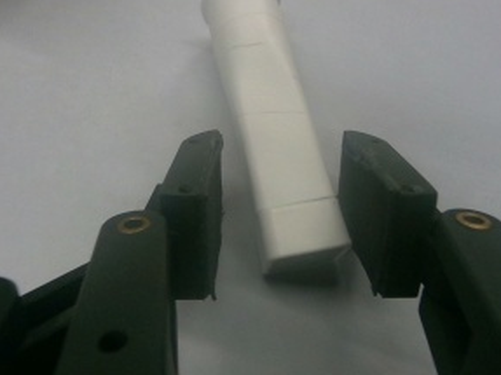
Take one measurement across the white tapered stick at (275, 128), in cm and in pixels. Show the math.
Actual size: about 1.9 cm
Edge pixels: (240, 137), (311, 121)
Size in pixels = sqrt((311 - 240)^2 + (137 - 121)^2) = 73 px
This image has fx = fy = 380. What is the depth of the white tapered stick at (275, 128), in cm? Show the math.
Depth = focal length * actual size / size in pixels = 380 * 1.9 / 73 = 9.9 cm
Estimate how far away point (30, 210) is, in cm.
10.5
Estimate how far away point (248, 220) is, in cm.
10.6
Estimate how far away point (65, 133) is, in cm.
11.7
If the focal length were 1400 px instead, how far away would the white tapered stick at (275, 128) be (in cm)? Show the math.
Depth = focal length * actual size / size in pixels = 1400 * 1.9 / 73 = 36.4 cm
